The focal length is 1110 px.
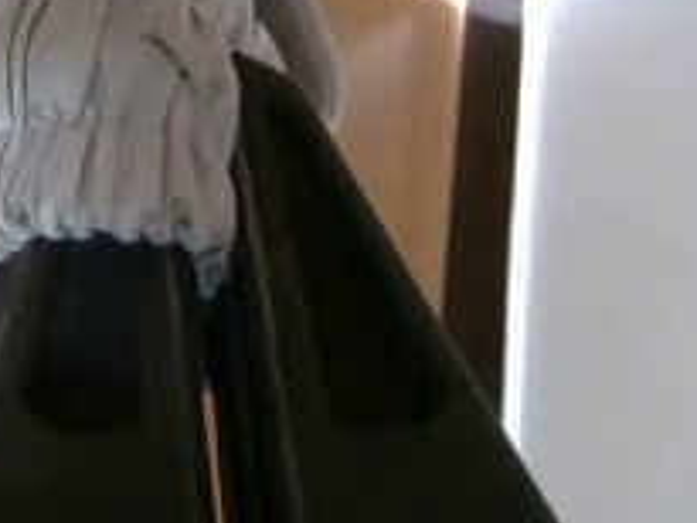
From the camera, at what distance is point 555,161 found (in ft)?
3.429

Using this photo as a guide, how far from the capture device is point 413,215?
112.7 centimetres

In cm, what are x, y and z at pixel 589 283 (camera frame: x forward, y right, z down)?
(99.0, 19.3, 1.5)

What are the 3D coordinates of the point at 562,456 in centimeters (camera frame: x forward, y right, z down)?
(98.8, 16.7, 15.6)

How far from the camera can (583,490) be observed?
967mm

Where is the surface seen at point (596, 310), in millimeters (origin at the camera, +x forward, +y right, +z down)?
(982, 196, 37)

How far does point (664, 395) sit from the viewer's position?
0.916 meters

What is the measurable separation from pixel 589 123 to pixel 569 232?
0.096 m

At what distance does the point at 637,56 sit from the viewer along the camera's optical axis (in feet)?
3.252

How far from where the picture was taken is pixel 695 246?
919 mm

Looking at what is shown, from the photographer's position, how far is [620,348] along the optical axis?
0.958 meters

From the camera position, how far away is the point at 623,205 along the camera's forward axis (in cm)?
97.9

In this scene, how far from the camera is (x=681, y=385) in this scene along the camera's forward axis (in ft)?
2.975
